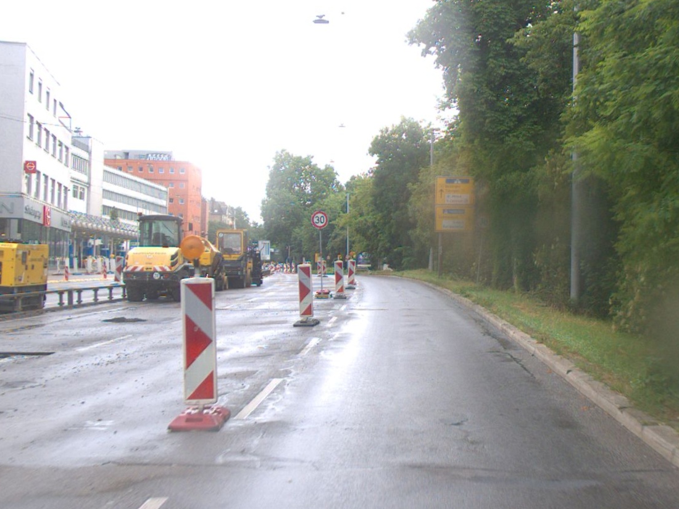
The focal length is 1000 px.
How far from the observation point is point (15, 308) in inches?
945

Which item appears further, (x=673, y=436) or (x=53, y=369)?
(x=53, y=369)

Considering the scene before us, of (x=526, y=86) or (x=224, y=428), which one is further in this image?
(x=526, y=86)

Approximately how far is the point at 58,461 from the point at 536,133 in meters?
42.2

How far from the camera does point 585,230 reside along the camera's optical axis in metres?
31.3

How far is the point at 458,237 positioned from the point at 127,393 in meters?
55.6

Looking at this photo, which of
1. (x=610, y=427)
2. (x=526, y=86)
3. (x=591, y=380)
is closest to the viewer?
(x=610, y=427)

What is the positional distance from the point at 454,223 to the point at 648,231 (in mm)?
45689

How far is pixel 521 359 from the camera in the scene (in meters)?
13.9

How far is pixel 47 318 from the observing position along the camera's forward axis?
22.4 meters

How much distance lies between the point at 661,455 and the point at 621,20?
20.3ft

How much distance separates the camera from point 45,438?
830 centimetres

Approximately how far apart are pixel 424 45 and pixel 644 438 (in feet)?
134

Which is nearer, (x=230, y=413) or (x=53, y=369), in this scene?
(x=230, y=413)

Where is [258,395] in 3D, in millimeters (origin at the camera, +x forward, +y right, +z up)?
(10552, -835, -1413)

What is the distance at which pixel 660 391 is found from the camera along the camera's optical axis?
9361mm

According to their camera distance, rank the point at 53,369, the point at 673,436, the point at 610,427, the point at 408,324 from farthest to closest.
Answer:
1. the point at 408,324
2. the point at 53,369
3. the point at 610,427
4. the point at 673,436

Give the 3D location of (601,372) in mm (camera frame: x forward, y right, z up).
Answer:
(10490, 2809, -1215)

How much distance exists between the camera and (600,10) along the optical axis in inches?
467

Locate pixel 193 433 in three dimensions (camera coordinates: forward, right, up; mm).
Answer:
(8637, -1236, -1453)

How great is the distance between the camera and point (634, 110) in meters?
12.1

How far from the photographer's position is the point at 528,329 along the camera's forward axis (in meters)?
17.8

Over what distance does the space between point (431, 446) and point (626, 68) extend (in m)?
5.40
